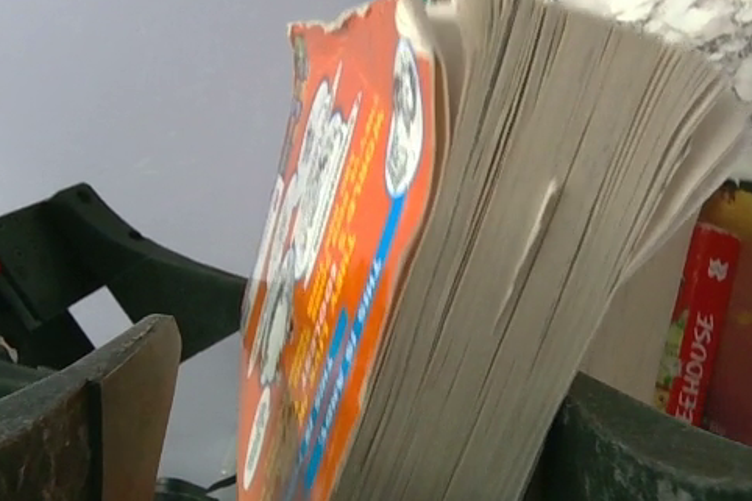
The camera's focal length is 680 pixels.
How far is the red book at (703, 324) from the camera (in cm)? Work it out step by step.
Physical span ≈ 1.8 cm
Edge pixels: (671, 318), (722, 329)
Span in the image = √((722 − 671)² + (329 − 318)²) = 52 px
Distance = focal length × physical span / span in the image = 680 × 1.8 / 52 = 23.5 cm
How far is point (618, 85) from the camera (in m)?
0.082
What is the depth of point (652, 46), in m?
0.081
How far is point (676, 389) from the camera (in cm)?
21.8
